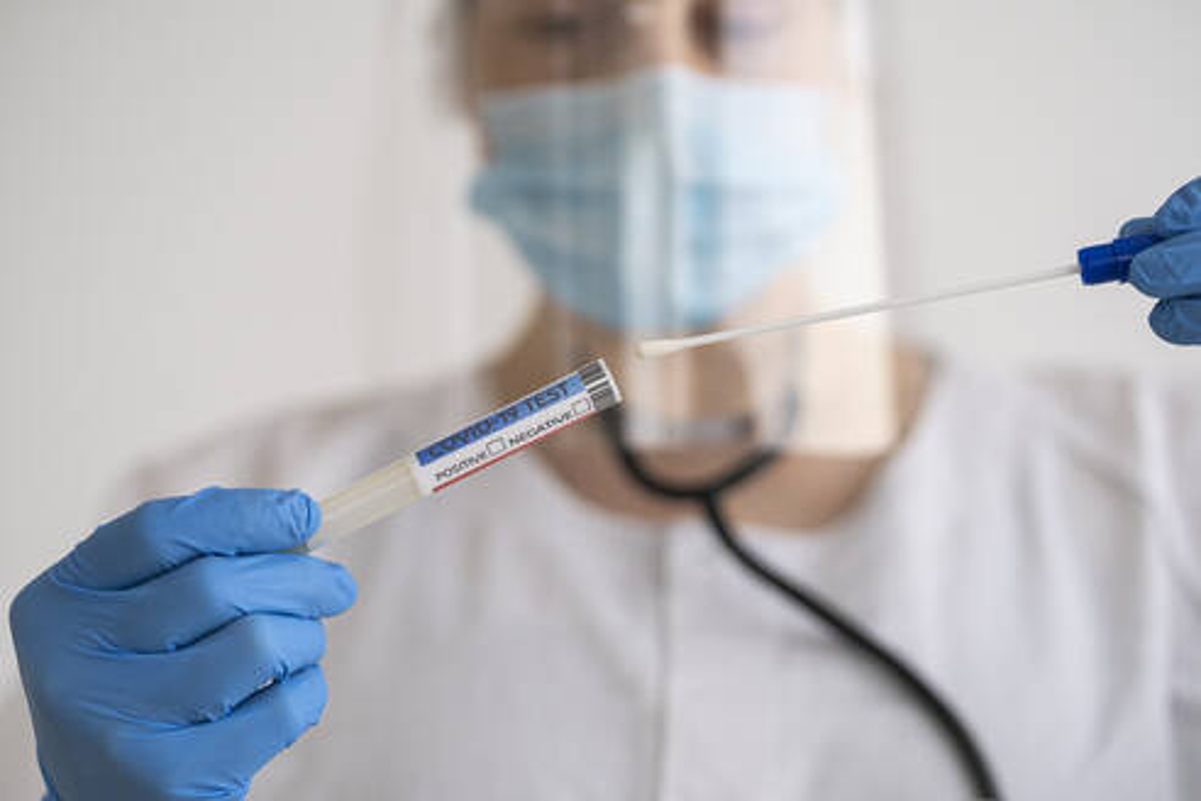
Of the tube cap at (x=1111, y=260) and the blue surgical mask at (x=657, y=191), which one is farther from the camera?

blue surgical mask

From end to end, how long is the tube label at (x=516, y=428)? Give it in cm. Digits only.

5.9

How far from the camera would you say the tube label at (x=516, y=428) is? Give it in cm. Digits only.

39.1

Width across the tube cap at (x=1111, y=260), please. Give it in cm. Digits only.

1.1

